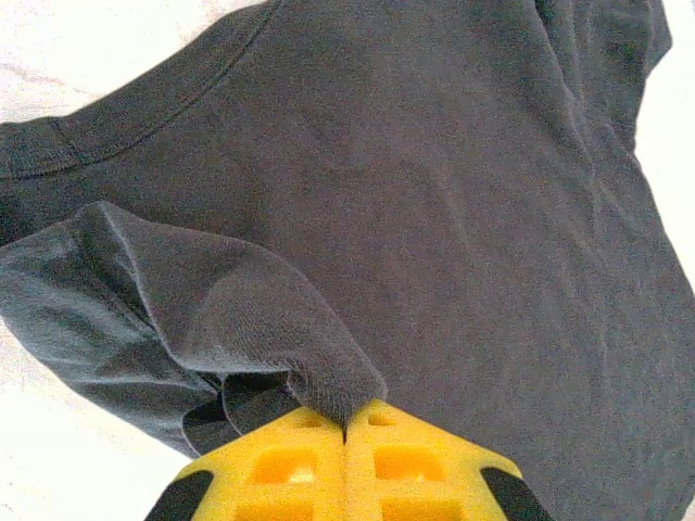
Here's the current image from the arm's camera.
(1) Tell me how far into the scene point (566, 338) sits, measured from the camera.
Solution: about 35.5 cm
(2) Tell me how far into the scene point (490, 411) sits, measured from the camera.
Solution: about 33.0 cm
(3) Tell me how far into the scene point (51, 45) sits, measured from the camera.
Solution: about 19.3 cm
(4) Tell me how far into the scene point (498, 442) sits, measured from the camera.
Solution: about 33.7 cm
(5) Tell me how far into the scene point (275, 30) sits, measured from the camera.
Solution: about 23.1 cm
(6) Tell me how far into the scene point (535, 338) sits, measured from the camera.
Solution: about 34.0 cm
